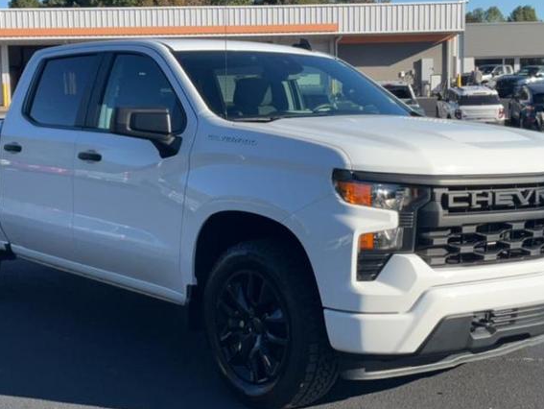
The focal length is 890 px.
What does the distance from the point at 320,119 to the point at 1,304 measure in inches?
137

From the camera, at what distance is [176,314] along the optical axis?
6.93m

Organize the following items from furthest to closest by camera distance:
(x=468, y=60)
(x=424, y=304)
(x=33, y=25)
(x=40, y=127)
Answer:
(x=468, y=60) → (x=33, y=25) → (x=40, y=127) → (x=424, y=304)

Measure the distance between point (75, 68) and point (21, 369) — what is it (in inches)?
84.2

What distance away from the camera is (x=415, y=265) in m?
4.17

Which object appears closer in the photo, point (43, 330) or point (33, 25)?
point (43, 330)

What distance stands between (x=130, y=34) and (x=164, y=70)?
123 ft

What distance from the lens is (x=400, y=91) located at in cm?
1560

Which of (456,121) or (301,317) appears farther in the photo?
(456,121)

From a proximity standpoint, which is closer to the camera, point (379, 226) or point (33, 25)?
point (379, 226)

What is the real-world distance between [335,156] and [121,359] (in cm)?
235

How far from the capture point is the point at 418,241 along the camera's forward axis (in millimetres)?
4229

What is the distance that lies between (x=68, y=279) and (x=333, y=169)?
454cm

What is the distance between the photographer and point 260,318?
15.5 feet

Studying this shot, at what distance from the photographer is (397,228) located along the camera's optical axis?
13.7 ft

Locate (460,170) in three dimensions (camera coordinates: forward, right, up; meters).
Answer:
(4.26, 0.89, 0.16)

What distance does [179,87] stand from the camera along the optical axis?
207 inches

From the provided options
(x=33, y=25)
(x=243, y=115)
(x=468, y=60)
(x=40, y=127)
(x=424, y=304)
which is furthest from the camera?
(x=468, y=60)

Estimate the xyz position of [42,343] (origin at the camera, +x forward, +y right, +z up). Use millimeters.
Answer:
(6141, -1595, -965)

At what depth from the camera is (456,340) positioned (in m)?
4.25

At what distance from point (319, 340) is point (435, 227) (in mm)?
805

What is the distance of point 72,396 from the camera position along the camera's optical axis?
16.6 ft

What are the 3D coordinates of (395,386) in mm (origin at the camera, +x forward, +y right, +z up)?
(5253, 725, -1066)
